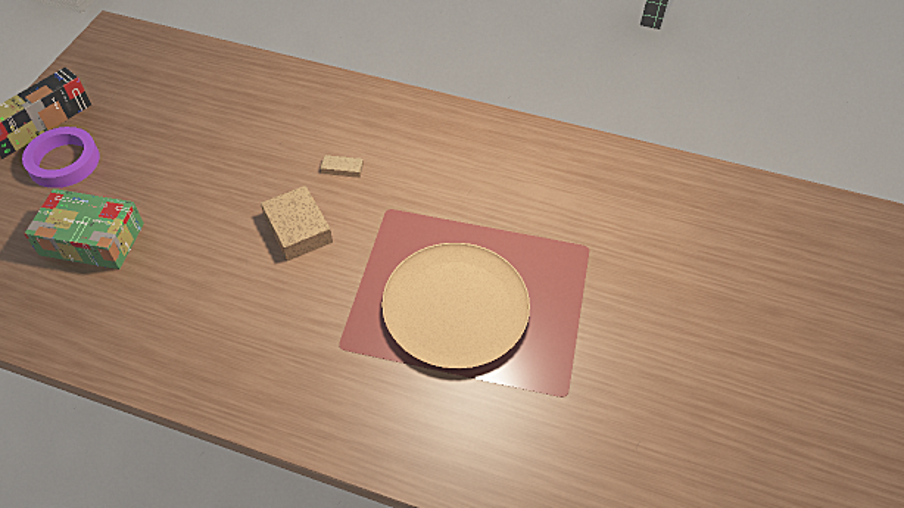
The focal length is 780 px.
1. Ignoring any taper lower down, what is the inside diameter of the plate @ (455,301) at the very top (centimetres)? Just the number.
19.4
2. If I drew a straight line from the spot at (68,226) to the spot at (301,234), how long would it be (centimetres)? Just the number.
32.0
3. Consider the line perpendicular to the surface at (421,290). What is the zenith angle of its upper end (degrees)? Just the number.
0
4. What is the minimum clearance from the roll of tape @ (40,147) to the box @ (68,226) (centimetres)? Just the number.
4.9
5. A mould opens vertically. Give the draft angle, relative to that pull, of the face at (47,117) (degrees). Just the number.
0
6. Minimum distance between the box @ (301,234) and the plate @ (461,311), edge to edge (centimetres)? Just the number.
11.0
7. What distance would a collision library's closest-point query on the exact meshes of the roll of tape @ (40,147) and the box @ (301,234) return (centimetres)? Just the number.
29.2
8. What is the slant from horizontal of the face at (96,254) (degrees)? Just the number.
89
